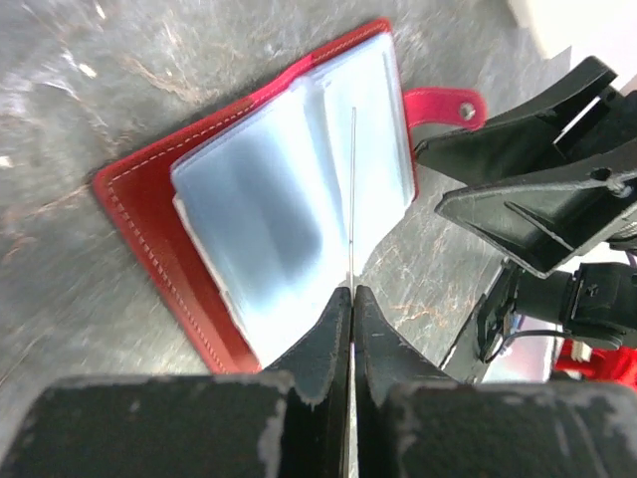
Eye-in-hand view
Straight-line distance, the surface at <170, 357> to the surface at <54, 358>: 3.7 cm.
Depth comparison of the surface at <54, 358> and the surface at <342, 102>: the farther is the surface at <342, 102>.
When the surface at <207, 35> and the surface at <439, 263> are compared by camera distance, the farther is the surface at <439, 263>.
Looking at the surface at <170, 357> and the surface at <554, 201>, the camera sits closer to the surface at <170, 357>.
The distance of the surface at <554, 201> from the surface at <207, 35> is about 17.9 cm.
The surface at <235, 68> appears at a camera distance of 15.3 cm.
